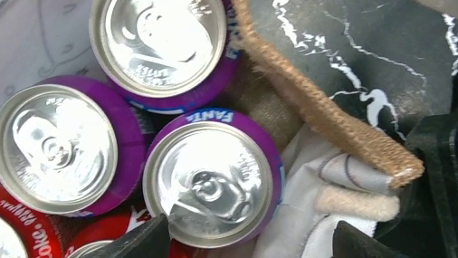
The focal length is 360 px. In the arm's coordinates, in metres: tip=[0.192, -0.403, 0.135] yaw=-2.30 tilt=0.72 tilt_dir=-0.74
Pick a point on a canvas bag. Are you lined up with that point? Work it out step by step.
Canvas bag: pixel (29, 35)
Going straight down, the gripper lands at: (248, 226)
Error right in the image ≈ -0.091 m
Error up in the image ≈ 0.078 m
Image right, in the arm's axes = (cos(yaw), sin(yaw)) = (cos(-2.30), sin(-2.30)) = (-0.666, -0.746)
Image up, in the arm's axes = (-sin(yaw), cos(yaw)) = (0.746, -0.666)
Move = error right × image right + error up × image up = -0.091 × (-0.666, -0.746) + 0.078 × (0.746, -0.666) = (0.119, 0.016) m
New position = tip + move = (0.192, -0.403) + (0.119, 0.016) = (0.311, -0.387) m
Length of the move = √(0.119² + 0.016²) = 0.120 m
Lined up (within 0.02 m)? 0.120 ≥ 0.02, so no
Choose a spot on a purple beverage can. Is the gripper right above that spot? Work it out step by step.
Purple beverage can: pixel (214, 171)
Going straight down, the gripper lands at: (248, 226)
Error right in the image ≈ -0.014 m
Error up in the image ≈ 0.023 m
Image right, in the arm's axes = (cos(yaw), sin(yaw)) = (cos(-2.30), sin(-2.30)) = (-0.666, -0.746)
Image up, in the arm's axes = (-sin(yaw), cos(yaw)) = (0.746, -0.666)
Move = error right × image right + error up × image up = -0.014 × (-0.666, -0.746) + 0.023 × (0.746, -0.666) = (0.026, -0.005) m
New position = tip + move = (0.192, -0.403) + (0.026, -0.005) = (0.218, -0.408) m
Length of the move = √(0.026² + (-0.005)²) = 0.026 m
Lined up (within 0.02 m)? 0.026 ≥ 0.02, so no
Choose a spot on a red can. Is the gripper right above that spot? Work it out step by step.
Red can: pixel (37, 229)
Going straight down, the gripper lands at: (248, 226)
Error right in the image ≈ -0.097 m
Error up in the image ≈ -0.005 m
Image right, in the arm's axes = (cos(yaw), sin(yaw)) = (cos(-2.30), sin(-2.30)) = (-0.666, -0.746)
Image up, in the arm's axes = (-sin(yaw), cos(yaw)) = (0.746, -0.666)
Move = error right × image right + error up × image up = -0.097 × (-0.666, -0.746) + (-0.005) × (0.746, -0.666) = (0.061, 0.076) m
New position = tip + move = (0.192, -0.403) + (0.061, 0.076) = (0.253, -0.327) m
Length of the move = √(0.061² + 0.076²) = 0.097 m
Lined up (within 0.02 m)? 0.097 ≥ 0.02, so no
